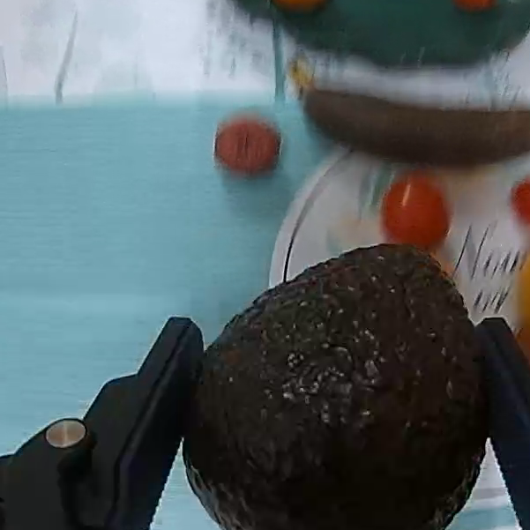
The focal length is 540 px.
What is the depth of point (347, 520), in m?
0.077
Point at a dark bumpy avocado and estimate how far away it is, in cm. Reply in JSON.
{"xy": [337, 411], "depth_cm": 8.0}
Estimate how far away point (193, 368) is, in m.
0.101
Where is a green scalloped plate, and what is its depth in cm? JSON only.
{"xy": [385, 27], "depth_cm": 31.8}
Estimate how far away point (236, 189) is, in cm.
26.4
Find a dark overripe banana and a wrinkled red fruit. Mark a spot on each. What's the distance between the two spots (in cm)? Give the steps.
Dark overripe banana: at (429, 133), depth ~ 25.8 cm
Wrinkled red fruit: at (246, 146), depth ~ 24.8 cm
Gap across the image ~ 8.7 cm
Depth gap = 25.8 - 24.8 = 1.0 cm
Distance = sqrt(gap across the image**2 + depth gap**2) = sqrt(8.7**2 + 1.0**2) = 8.8 cm
